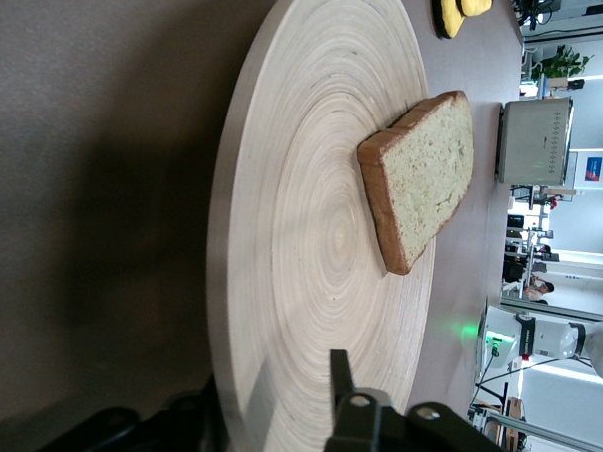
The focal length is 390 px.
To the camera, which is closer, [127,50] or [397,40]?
[127,50]

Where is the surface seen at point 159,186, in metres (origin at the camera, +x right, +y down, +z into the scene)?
(-0.054, -0.015, 0.150)

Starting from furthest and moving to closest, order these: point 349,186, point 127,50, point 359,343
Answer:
point 359,343
point 349,186
point 127,50

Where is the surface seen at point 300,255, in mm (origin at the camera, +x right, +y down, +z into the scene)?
(0, 15, 201)

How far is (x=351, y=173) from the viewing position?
24.8cm

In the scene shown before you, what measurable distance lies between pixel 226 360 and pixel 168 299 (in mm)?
51

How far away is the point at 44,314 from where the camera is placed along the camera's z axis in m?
0.12

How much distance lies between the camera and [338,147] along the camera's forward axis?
0.23 m

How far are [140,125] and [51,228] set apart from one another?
46 millimetres

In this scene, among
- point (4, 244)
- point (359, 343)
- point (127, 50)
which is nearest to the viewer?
point (4, 244)

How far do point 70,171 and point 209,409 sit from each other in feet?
0.28

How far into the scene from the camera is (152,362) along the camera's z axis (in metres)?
0.15

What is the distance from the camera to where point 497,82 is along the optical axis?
39.10 inches

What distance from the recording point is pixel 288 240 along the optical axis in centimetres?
19.0

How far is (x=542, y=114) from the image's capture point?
1048 millimetres

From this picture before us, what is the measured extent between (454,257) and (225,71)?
627 mm

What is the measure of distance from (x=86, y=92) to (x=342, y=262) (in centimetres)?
17.0

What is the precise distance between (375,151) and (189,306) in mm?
148

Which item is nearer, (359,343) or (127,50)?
(127,50)

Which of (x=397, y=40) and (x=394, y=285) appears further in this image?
(x=394, y=285)

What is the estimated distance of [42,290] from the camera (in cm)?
11.7

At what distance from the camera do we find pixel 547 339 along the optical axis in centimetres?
111.7

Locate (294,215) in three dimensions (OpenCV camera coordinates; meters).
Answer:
(-0.003, -0.005, 0.194)
